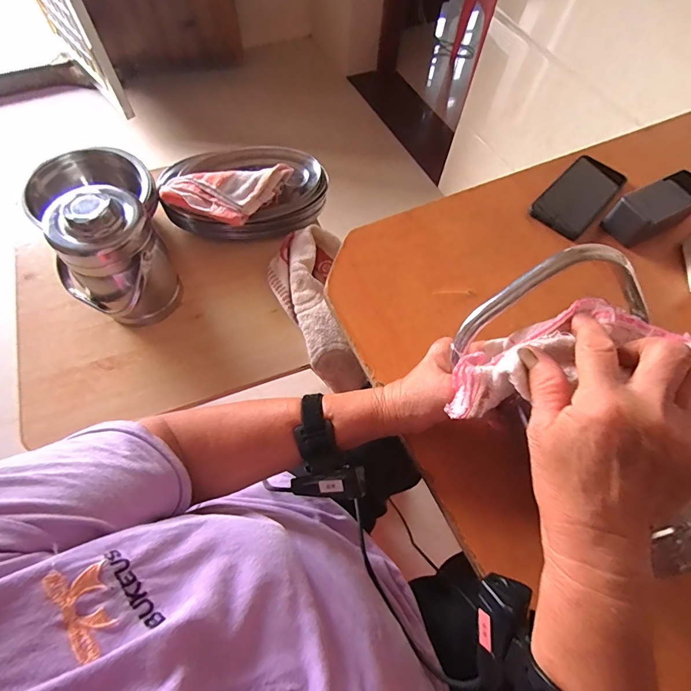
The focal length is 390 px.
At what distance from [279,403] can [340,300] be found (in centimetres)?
15.5

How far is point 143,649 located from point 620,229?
2.150 ft

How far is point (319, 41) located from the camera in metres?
1.64

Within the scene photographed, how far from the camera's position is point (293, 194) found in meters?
0.78

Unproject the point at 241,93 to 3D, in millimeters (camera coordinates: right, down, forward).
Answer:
(-450, -1093, 1672)

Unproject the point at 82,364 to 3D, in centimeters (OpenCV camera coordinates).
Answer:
(-43.9, 3.1, 64.4)

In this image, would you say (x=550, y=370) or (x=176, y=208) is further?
(x=176, y=208)

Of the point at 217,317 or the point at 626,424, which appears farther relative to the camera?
the point at 217,317

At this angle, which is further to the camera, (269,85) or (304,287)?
(269,85)

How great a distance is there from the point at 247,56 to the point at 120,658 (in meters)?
1.99

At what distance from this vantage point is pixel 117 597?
191mm

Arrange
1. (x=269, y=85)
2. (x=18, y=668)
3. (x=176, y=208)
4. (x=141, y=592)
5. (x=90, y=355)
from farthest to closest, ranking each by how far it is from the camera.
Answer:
(x=269, y=85) → (x=176, y=208) → (x=90, y=355) → (x=141, y=592) → (x=18, y=668)

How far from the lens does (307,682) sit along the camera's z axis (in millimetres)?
214

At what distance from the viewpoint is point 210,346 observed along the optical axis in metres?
0.68

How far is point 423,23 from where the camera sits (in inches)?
72.45

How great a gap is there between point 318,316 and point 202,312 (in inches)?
8.58

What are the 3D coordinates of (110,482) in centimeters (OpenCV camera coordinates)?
(-15.4, 9.0, 25.4)

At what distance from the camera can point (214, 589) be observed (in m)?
0.22

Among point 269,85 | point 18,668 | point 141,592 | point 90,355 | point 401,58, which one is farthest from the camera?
point 401,58

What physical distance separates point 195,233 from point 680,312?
0.81 meters

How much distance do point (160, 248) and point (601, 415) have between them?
61.6cm

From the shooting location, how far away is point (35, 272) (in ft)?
2.35

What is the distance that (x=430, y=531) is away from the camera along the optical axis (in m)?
0.91
